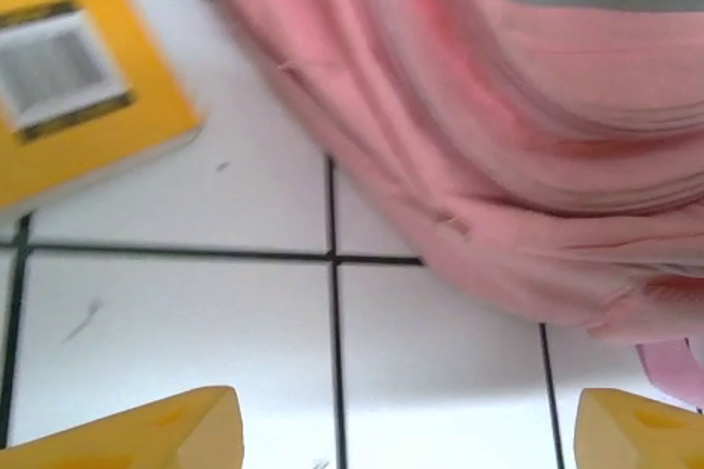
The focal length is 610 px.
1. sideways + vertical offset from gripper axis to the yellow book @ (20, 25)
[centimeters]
left 11.4; up 3.9
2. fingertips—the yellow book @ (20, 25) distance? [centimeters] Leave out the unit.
16.4
